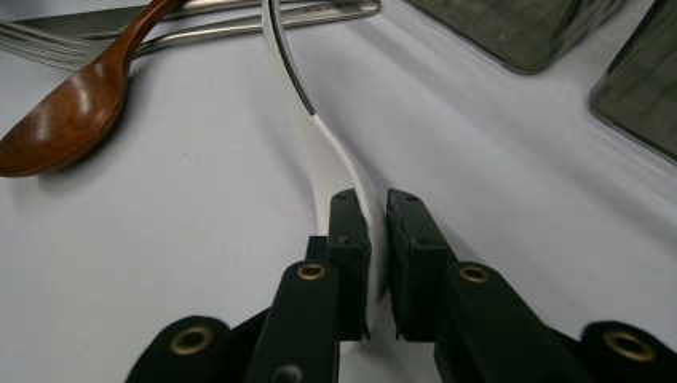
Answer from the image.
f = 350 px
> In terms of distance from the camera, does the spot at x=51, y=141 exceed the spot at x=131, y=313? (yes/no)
yes
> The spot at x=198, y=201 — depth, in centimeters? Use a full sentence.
From the lens, the spot at x=198, y=201 is about 13.7 cm away.
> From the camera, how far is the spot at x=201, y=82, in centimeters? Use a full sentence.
Relative to the camera, the spot at x=201, y=82 sits at a depth of 16.7 cm.
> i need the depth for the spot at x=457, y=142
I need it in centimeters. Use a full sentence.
The distance between the lens and the spot at x=457, y=142 is 13.2 cm.
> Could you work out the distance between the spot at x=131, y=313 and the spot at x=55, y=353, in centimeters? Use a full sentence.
The distance from the spot at x=131, y=313 to the spot at x=55, y=353 is 2.8 cm.
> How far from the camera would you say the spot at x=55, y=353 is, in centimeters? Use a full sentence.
The photo places the spot at x=55, y=353 at a depth of 11.8 cm.
